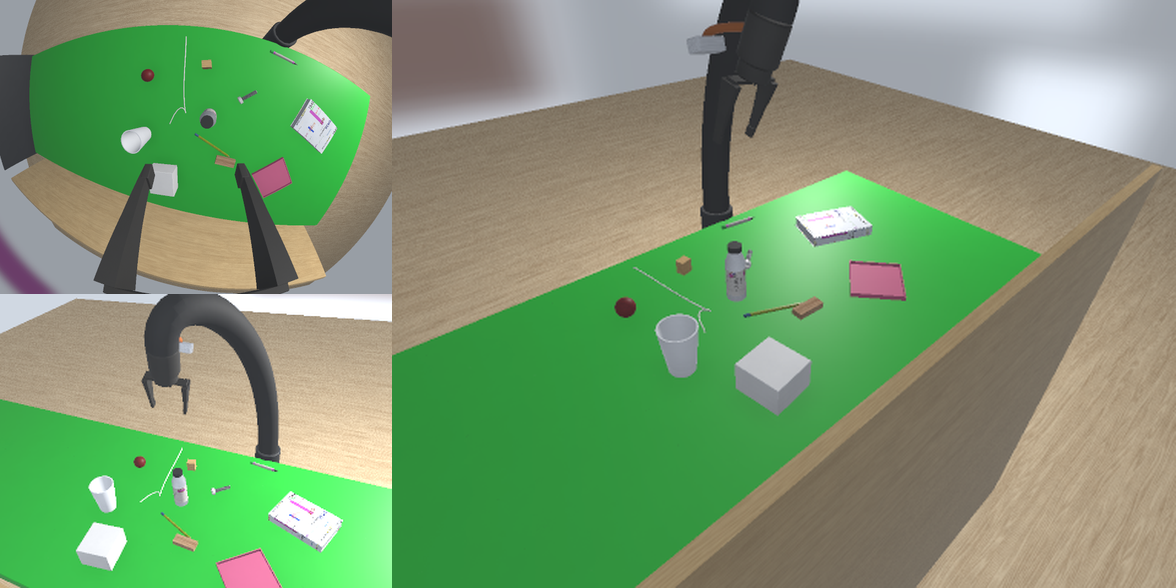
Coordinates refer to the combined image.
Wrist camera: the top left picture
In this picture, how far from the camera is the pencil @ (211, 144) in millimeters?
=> 496 mm.
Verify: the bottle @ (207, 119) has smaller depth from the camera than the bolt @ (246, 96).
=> Yes.
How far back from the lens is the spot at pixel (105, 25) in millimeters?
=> 1164 mm.
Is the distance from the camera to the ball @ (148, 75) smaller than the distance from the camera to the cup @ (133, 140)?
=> Yes.
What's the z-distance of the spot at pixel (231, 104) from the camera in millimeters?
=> 451 mm.
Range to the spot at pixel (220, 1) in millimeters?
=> 983 mm.
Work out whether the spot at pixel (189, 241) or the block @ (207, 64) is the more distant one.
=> The spot at pixel (189, 241).
